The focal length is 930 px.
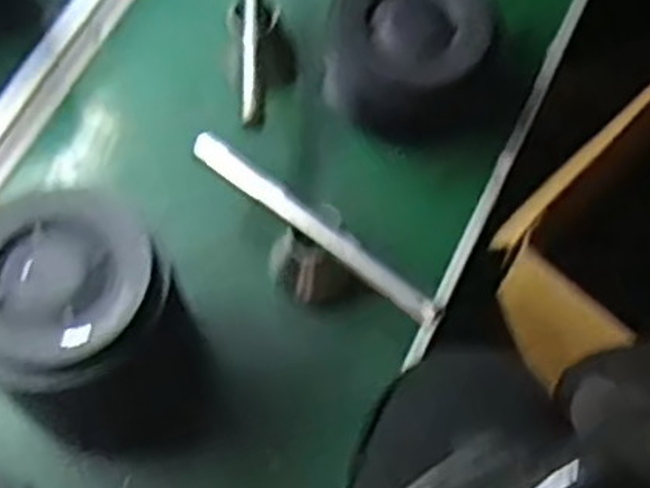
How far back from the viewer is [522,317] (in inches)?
26.73

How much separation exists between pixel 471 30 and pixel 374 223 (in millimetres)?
158

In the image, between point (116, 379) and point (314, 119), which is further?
point (314, 119)

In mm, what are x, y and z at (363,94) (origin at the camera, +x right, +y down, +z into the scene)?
(28, -106, 665)

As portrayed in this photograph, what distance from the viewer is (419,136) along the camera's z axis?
0.74 metres

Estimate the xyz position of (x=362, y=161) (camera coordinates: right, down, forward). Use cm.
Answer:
(2.9, -6.4, 72.5)

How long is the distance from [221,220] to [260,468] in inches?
6.91

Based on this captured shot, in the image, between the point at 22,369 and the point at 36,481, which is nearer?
the point at 22,369

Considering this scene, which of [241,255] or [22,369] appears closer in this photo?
[22,369]

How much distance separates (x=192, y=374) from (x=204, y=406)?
2.4 centimetres

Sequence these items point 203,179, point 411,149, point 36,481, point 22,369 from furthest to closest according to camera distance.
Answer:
1. point 411,149
2. point 203,179
3. point 36,481
4. point 22,369

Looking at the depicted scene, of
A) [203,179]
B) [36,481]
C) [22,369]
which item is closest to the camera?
[22,369]

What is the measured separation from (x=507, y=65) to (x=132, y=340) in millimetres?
403

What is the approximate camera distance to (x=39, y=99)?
73.3 cm

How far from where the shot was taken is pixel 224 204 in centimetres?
66.4

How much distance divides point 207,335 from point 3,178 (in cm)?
21.0

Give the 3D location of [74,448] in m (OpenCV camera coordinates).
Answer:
(-0.164, 0.135, 0.607)

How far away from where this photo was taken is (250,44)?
673 mm

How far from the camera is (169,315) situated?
624 mm

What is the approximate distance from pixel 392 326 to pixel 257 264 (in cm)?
10.8

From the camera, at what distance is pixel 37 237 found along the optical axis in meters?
0.54

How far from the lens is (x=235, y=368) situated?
631 millimetres

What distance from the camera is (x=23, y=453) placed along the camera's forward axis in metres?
0.59
